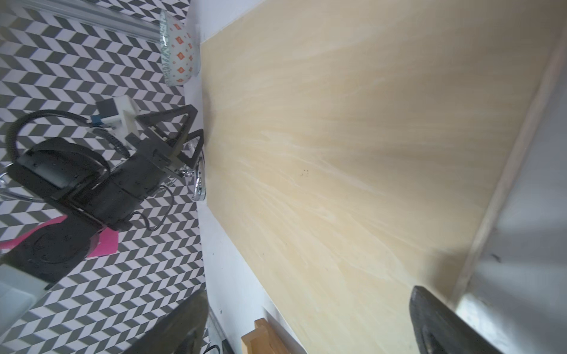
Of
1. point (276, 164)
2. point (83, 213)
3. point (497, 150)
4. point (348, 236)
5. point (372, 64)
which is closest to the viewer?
point (497, 150)

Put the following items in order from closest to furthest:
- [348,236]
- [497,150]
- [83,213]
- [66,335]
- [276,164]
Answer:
[497,150] < [348,236] < [276,164] < [83,213] < [66,335]

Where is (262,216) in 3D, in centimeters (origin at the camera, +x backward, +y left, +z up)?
(-23.9, 2.5, -4.5)

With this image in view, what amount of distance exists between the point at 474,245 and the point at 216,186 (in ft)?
1.142

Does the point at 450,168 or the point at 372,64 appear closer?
the point at 450,168

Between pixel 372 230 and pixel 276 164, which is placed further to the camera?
pixel 276 164

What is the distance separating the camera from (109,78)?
0.514 m

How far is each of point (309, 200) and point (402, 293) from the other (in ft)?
0.281

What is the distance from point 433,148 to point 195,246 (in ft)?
2.283

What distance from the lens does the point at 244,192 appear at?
27.3 centimetres

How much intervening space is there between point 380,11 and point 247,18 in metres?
0.168

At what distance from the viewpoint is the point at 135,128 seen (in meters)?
0.317

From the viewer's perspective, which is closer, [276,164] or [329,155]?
[329,155]

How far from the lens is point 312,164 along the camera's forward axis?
16.2cm

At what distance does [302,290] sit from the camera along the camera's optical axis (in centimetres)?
19.0

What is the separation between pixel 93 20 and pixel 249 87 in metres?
0.533

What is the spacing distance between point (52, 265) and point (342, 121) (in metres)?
0.408

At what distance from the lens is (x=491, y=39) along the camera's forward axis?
7.8 cm

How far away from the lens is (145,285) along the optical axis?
1.887ft

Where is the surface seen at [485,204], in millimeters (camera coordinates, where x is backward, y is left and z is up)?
(-83, -87, -11)

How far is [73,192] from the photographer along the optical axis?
0.984 feet

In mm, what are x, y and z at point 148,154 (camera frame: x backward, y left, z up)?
(-304, 200, 30)

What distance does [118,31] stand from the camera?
51.5 cm
